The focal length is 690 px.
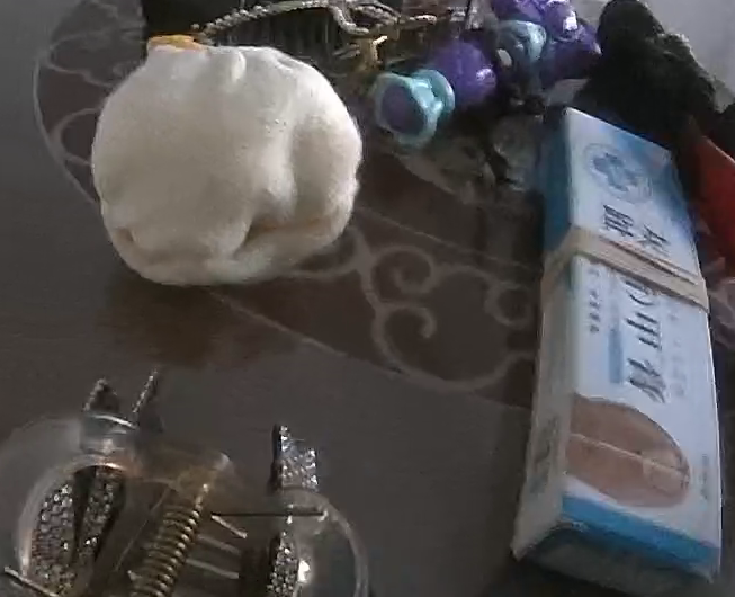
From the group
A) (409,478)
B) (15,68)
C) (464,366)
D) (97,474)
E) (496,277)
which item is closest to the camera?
(97,474)

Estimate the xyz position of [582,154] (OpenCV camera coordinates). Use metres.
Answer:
(0.066, -0.043, 0.200)

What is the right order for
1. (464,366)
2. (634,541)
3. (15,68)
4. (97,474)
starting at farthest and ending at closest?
1. (15,68)
2. (464,366)
3. (634,541)
4. (97,474)

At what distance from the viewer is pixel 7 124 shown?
200 mm

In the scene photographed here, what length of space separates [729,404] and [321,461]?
12.7 centimetres

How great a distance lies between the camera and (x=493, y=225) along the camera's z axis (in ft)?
0.69

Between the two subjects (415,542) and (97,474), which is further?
(415,542)

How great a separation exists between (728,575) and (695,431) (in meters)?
0.04

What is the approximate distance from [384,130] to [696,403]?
12.9cm

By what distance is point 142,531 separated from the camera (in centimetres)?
8.8

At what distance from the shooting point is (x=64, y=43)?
24.2cm

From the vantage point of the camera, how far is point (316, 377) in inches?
6.22

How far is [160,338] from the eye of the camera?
6.12 inches

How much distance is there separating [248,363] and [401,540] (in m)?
0.05

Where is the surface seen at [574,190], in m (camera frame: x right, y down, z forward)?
(0.059, -0.030, 0.187)

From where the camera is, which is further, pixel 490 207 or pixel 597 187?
pixel 490 207

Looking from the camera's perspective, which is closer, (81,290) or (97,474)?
(97,474)

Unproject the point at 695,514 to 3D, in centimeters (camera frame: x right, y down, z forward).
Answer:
(7.1, 4.1, 12.9)

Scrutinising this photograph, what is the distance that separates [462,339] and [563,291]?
29mm

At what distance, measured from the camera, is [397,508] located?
0.14 m

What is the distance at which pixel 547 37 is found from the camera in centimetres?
24.8

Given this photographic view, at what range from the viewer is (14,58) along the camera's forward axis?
230 millimetres
